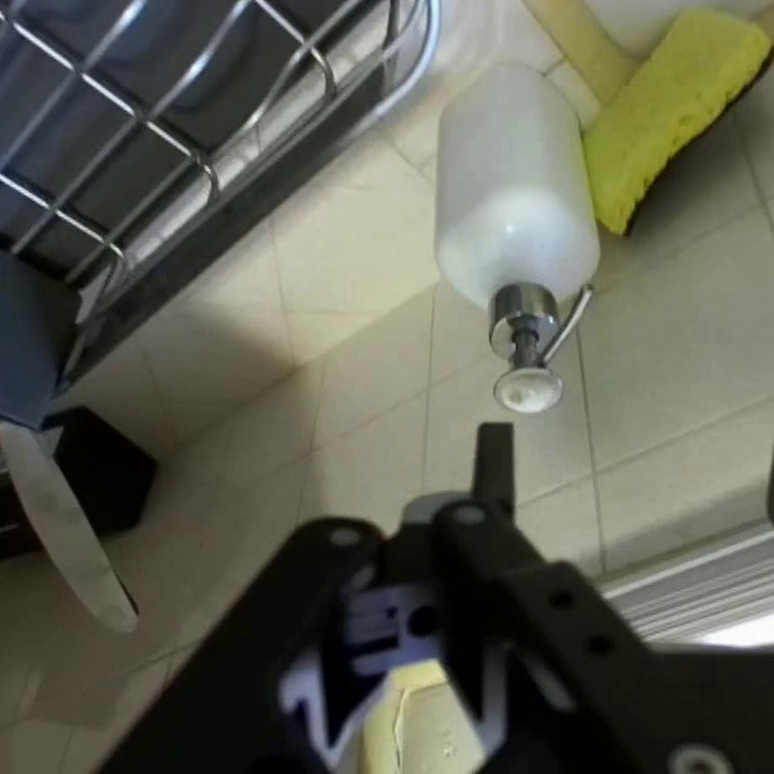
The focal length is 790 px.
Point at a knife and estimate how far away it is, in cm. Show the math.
Location: (62, 527)
Edges: (3, 419), (121, 633)
Span in the image = √((121 - 3)² + (633 - 419)²) = 244 px
Real span ≈ 12.3 cm
Distance from the camera = focal length × real span / span in the image = 790 × 12.3 / 244 = 39.8 cm
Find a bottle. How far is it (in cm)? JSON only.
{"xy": [516, 184], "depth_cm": 33.7}
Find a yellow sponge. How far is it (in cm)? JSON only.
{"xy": [669, 112], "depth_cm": 38.3}
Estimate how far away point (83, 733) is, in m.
0.541
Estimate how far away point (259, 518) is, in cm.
53.7
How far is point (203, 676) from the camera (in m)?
0.088
